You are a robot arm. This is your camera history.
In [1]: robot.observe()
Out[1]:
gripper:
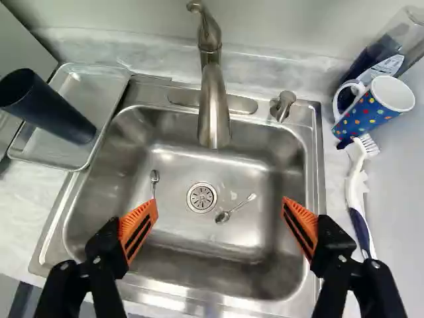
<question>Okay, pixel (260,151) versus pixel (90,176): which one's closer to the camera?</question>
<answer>Pixel (90,176).</answer>
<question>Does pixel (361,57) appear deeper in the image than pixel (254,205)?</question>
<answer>No.</answer>
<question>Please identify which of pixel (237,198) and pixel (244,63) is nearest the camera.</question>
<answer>Pixel (244,63).</answer>
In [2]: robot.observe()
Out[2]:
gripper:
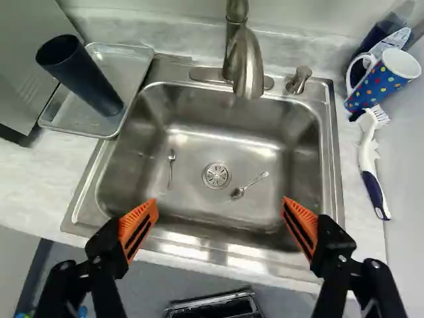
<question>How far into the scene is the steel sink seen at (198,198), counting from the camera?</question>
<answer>454 mm.</answer>
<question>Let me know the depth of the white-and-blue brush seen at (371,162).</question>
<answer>385 mm.</answer>
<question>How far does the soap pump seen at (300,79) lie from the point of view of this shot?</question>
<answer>432 mm.</answer>
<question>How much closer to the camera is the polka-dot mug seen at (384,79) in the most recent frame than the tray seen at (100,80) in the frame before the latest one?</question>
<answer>146 mm.</answer>
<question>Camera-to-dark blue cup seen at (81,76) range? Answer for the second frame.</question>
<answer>325 mm.</answer>
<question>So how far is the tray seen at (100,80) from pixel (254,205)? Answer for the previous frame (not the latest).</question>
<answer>609 mm.</answer>
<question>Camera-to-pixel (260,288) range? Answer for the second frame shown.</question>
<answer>1053 mm.</answer>
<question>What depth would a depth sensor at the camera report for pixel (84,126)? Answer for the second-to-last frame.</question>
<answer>395 mm.</answer>
